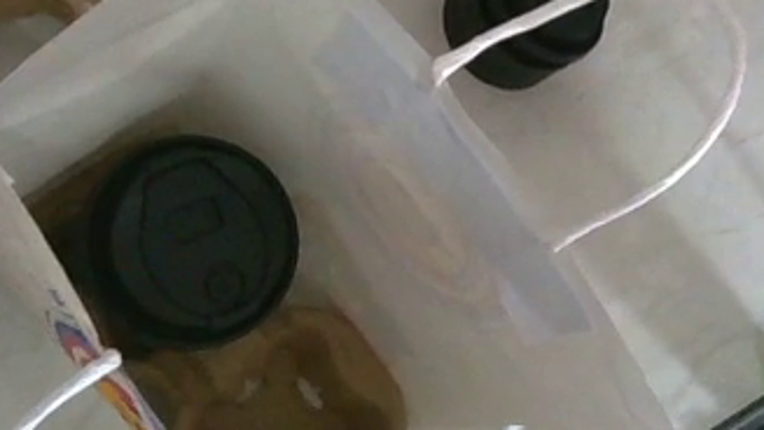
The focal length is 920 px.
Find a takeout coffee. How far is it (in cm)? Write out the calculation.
Location: (195, 234)
Opposite edges: (106, 312), (269, 171)
Span in pixels = √((269 - 106)² + (312 - 171)²) = 216 px
Real span ≈ 8.4 cm
Depth = focal length × real span / span in pixels = 920 × 8.4 / 216 = 35.8 cm
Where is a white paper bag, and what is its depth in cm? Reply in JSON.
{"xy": [426, 204], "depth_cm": 34.3}
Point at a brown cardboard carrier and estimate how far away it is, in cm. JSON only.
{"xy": [279, 424], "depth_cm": 49.8}
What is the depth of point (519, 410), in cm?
37.9
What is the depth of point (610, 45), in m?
0.663
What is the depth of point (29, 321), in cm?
45.9
